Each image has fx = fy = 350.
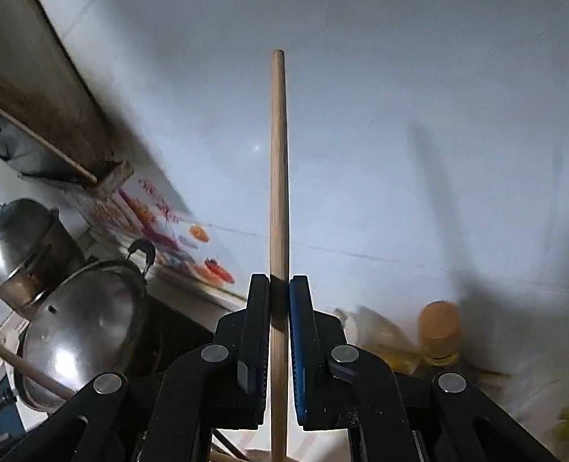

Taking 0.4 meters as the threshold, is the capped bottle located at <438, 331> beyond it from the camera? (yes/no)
no
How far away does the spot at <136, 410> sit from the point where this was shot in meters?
0.067
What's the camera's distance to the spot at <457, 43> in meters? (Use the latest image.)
0.138
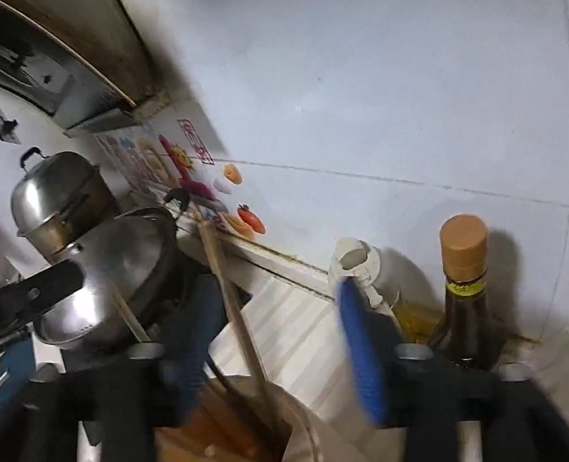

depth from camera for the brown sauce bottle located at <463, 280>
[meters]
0.223
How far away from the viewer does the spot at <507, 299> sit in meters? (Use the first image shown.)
0.253
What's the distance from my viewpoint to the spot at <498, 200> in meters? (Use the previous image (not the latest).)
0.193
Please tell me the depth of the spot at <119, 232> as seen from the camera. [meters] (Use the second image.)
0.617
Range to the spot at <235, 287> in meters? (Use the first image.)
0.608
